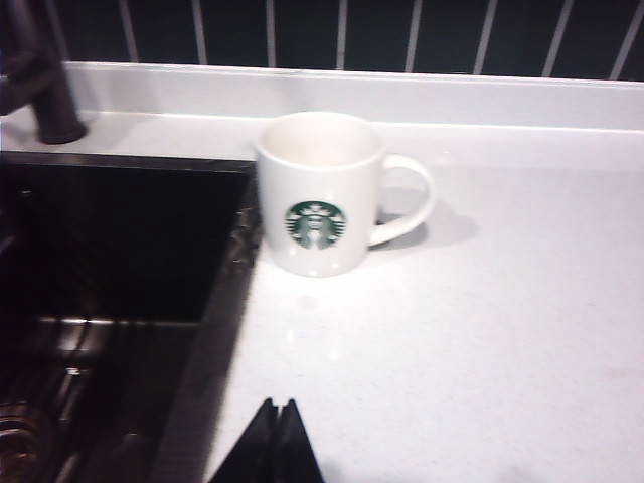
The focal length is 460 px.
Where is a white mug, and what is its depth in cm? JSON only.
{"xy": [309, 244], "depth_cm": 30.6}
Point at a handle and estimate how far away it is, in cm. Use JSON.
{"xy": [406, 223], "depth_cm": 33.3}
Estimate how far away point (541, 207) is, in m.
0.41
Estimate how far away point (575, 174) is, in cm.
46.0
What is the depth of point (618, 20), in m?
0.49
